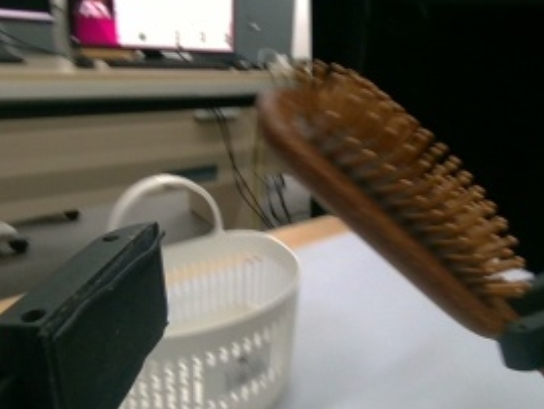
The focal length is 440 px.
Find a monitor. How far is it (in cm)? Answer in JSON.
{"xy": [150, 13], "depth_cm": 163.4}
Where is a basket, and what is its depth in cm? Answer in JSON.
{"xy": [210, 383], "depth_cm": 27.0}
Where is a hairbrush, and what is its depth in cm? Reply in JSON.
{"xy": [381, 174], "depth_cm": 15.0}
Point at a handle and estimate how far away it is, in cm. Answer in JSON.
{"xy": [162, 182], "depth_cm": 32.2}
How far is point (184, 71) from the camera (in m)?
1.569
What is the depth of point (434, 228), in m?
0.156
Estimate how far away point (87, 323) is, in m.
0.065
